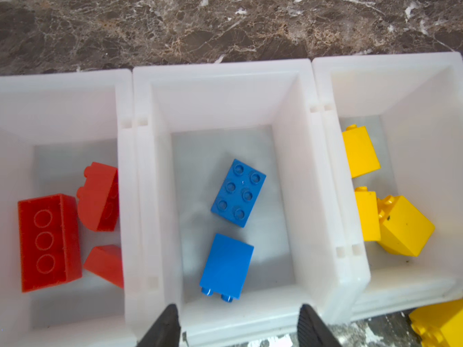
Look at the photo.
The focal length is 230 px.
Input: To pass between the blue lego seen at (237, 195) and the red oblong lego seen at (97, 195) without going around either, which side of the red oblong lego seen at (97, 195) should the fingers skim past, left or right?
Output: right
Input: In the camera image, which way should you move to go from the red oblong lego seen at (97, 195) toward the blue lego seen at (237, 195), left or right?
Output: right
